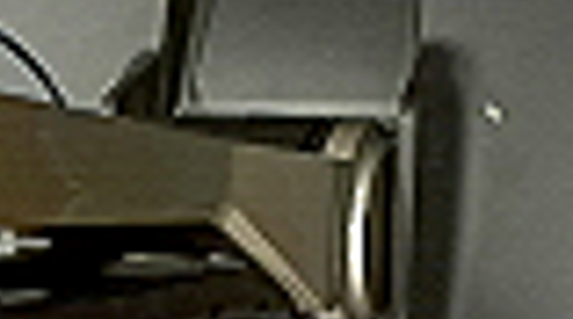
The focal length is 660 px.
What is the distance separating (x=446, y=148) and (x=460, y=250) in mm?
61

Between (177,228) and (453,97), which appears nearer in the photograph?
(177,228)

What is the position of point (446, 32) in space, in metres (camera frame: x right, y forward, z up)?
(0.098, 0.394, 0.077)

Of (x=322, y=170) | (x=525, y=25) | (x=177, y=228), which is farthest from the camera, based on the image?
(x=525, y=25)

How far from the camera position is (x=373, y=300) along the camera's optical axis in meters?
0.357

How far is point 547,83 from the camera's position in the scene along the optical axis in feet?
1.218

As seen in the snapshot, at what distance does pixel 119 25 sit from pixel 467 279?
0.995ft

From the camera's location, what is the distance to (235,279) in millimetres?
293

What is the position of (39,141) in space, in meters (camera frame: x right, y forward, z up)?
(-0.062, 0.174, 0.004)

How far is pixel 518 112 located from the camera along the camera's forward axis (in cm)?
37.5

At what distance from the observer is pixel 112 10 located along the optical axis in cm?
49.6

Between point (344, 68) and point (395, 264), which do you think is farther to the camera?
point (344, 68)

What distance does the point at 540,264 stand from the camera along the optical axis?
1.188ft

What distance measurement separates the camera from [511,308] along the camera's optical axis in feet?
1.197

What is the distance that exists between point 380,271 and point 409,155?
0.222 ft

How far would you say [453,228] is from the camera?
1.243 feet

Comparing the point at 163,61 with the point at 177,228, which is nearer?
the point at 177,228

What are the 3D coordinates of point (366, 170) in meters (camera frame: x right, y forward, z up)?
(0.045, 0.360, -0.006)

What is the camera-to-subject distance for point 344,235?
350 mm

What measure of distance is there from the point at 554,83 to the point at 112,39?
1.012ft

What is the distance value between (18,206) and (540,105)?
295 mm

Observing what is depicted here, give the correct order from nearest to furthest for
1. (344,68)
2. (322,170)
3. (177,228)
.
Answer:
(177,228) < (322,170) < (344,68)

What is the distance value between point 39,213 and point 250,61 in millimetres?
307
